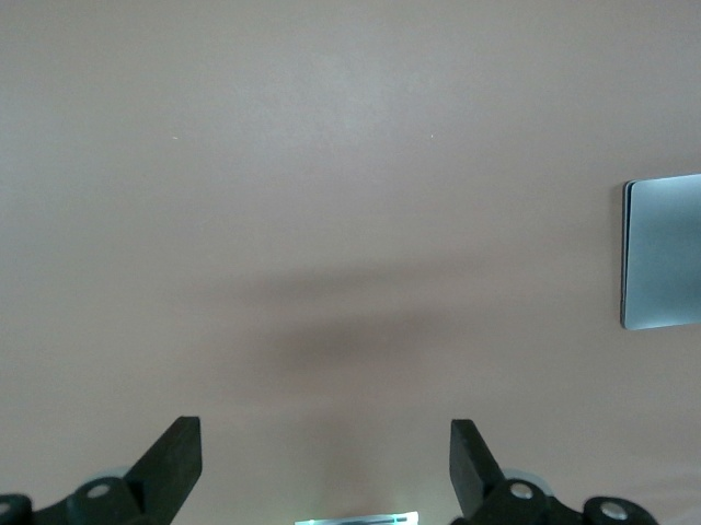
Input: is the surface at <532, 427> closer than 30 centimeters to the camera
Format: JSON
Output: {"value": false}
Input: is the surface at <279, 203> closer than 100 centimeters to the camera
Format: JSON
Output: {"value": true}
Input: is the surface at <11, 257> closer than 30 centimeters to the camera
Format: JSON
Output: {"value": false}
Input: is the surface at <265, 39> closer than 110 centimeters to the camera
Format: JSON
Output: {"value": true}
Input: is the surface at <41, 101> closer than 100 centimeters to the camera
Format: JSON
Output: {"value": true}
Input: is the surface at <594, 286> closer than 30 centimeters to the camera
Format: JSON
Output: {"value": false}
